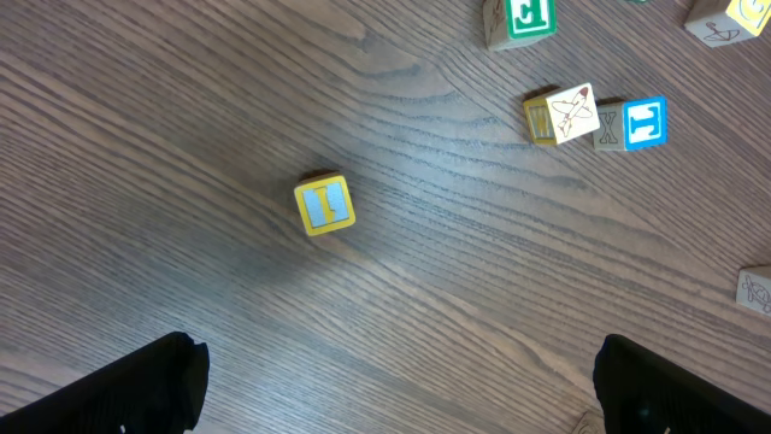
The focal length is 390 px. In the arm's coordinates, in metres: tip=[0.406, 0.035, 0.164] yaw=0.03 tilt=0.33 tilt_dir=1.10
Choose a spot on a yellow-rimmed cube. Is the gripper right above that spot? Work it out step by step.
Yellow-rimmed cube: at (322, 197)
Where the gripper would land: (344, 227)
Offset right in the image ≈ -0.013 m
Offset up in the image ≈ 0.023 m
Image right, in the arm's axes = (cos(yaw), sin(yaw)) = (cos(0.03), sin(0.03)) = (1.000, 0.030)
Image up, in the arm's axes = (-sin(yaw), cos(yaw)) = (-0.030, 1.000)
Move = offset right × image right + offset up × image up = -0.013 × (1.000, 0.030) + 0.023 × (-0.030, 1.000) = (-0.014, 0.023) m
Goal = tip + move = (0.406, 0.035) + (-0.014, 0.023) = (0.392, 0.058) m
Length of the move = √((-0.014)² + 0.023²) = 0.027 m
Lined up (within 0.02 m)? 0.027 ≥ 0.02, so no
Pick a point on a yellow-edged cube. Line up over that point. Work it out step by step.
Yellow-edged cube: at (560, 113)
Where the gripper would land: (344, 227)
Offset right in the image ≈ 0.130 m
Offset up in the image ≈ 0.073 m
Image right, in the arm's axes = (cos(yaw), sin(yaw)) = (cos(0.03), sin(0.03)) = (1.000, 0.030)
Image up, in the arm's axes = (-sin(yaw), cos(yaw)) = (-0.030, 1.000)
Move = offset right × image right + offset up × image up = 0.130 × (1.000, 0.030) + 0.073 × (-0.030, 1.000) = (0.128, 0.077) m
Goal = tip + move = (0.406, 0.035) + (0.128, 0.077) = (0.534, 0.112) m
Length of the move = √(0.128² + 0.077²) = 0.149 m
Lined up already (within 0.02 m)? 0.149 ≥ 0.02, so no
